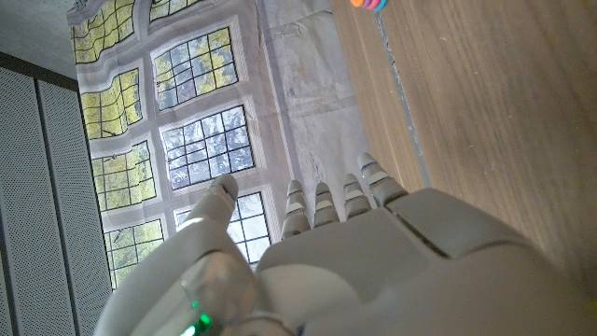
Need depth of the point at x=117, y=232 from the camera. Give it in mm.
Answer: Around 660 mm.
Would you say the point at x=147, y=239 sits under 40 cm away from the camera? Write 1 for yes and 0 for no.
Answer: 0
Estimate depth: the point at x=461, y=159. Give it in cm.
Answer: Estimated at 18.1 cm.
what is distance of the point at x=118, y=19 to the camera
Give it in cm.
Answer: 71.3 cm.
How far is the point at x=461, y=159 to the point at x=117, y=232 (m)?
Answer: 0.875 m or so.
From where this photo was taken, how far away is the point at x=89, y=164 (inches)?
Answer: Somewhere near 48.1 in.
